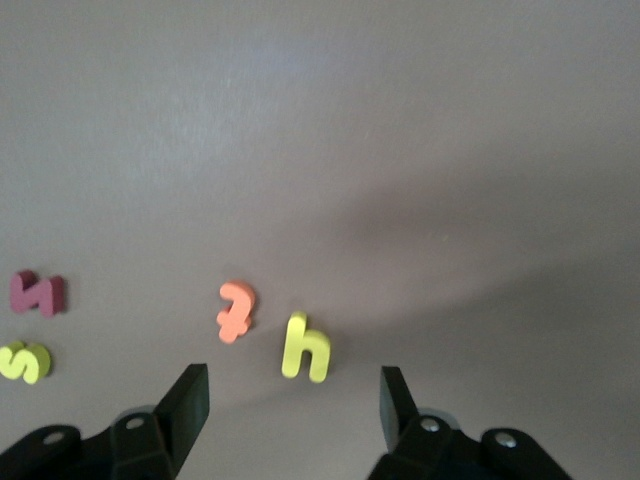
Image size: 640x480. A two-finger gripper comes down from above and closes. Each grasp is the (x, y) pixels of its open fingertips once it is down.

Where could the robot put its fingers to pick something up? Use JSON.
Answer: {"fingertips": [[203, 302], [275, 318]]}

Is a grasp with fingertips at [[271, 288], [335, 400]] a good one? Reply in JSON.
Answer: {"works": true}

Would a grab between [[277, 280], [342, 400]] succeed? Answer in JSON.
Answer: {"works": true}

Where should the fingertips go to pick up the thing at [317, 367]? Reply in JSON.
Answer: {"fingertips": [[266, 339], [350, 348]]}

